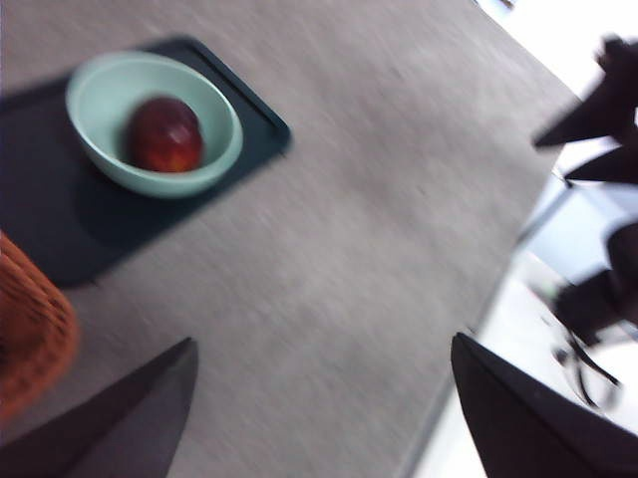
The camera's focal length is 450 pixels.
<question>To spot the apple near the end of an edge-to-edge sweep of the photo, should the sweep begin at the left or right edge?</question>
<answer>right</answer>
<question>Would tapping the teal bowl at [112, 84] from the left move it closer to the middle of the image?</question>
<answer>yes</answer>
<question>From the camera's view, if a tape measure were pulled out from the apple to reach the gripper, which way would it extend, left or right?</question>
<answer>right</answer>
